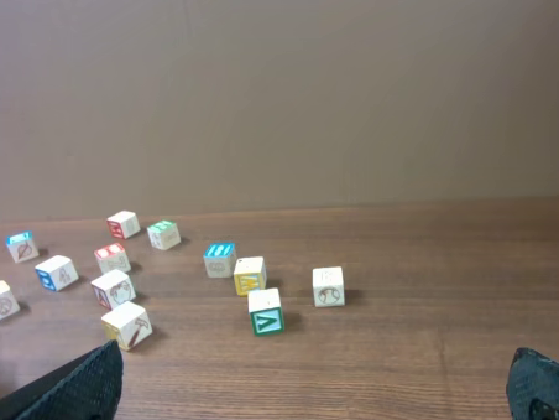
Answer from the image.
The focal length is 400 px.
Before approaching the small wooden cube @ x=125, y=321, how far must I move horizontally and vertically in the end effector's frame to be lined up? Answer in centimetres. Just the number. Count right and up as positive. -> -17.7, -16.7
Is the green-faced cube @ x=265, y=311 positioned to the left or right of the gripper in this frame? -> left
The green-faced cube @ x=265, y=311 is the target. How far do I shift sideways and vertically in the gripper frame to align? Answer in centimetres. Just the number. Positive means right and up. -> -4.8, -15.9
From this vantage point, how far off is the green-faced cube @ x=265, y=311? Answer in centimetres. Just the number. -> 36.9
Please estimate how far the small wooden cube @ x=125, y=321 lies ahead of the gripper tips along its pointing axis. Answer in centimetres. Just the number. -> 22.3
